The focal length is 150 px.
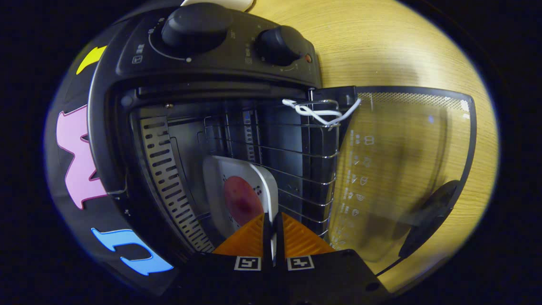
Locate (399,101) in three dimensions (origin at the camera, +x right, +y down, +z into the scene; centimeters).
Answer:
(11.9, -5.4, 9.6)

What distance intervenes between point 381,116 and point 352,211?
0.12m

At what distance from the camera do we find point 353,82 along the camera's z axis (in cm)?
12.0

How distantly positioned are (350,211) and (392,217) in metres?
0.06

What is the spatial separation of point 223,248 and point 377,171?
152 mm

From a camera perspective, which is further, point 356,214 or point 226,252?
point 356,214

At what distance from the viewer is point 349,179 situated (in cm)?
14.4

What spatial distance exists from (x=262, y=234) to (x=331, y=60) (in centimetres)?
20.1

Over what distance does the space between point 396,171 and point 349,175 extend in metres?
0.05

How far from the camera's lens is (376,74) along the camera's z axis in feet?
0.34

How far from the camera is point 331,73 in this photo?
0.13 metres

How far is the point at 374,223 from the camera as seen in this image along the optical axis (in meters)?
0.13

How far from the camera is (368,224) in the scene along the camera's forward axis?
0.13 metres

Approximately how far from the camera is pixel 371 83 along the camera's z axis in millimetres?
109

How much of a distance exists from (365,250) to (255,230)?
0.554ft

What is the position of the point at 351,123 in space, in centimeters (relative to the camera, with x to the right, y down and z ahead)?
(7.8, -3.2, 13.3)

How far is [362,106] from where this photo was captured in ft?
0.40

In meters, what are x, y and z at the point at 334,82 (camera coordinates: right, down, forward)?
(0.066, -0.083, 0.132)

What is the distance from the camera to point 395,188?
0.11 m

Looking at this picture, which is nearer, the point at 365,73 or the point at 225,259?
the point at 225,259

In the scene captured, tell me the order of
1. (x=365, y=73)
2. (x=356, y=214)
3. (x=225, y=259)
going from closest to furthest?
1. (x=225, y=259)
2. (x=365, y=73)
3. (x=356, y=214)

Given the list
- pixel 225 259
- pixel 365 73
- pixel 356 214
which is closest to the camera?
pixel 225 259
